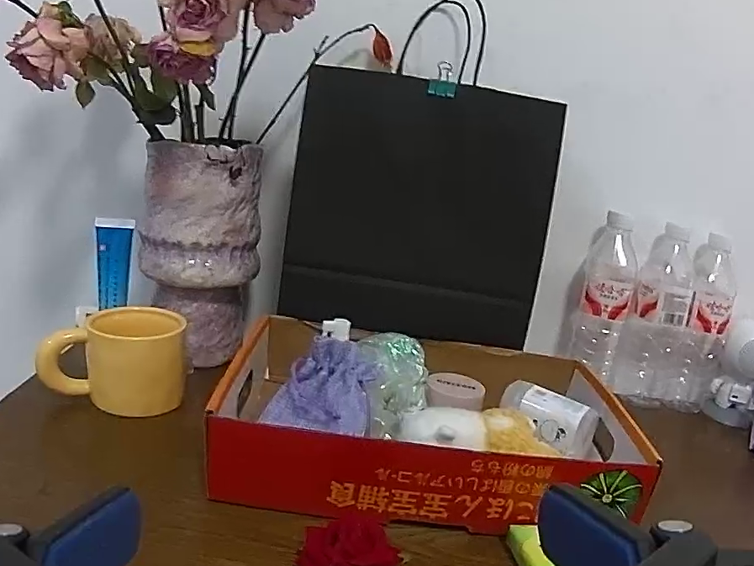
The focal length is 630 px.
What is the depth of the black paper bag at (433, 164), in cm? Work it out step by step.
Physical size ≈ 25.0 cm
Opposite edges: (298, 147), (556, 180)
Size in the image = √((556 - 298)² + (180 - 147)²) = 260 px
Distance from the camera = focal length × physical size / size in the image = 630 × 25.0 / 260 = 60.6 cm
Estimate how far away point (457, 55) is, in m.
0.65
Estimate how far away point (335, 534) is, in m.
0.37
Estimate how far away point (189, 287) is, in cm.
63.1
